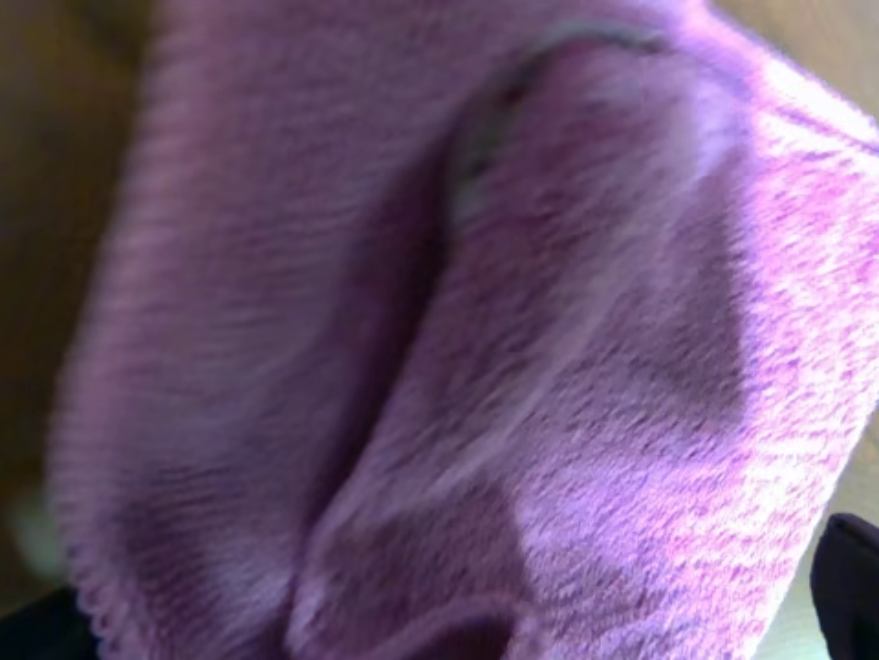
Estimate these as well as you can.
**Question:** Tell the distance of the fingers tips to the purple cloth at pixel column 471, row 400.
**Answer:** 1.0 in.

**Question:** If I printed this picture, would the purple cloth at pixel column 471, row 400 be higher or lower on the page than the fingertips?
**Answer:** Higher.

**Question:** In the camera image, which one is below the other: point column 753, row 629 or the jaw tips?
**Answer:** Point column 753, row 629.

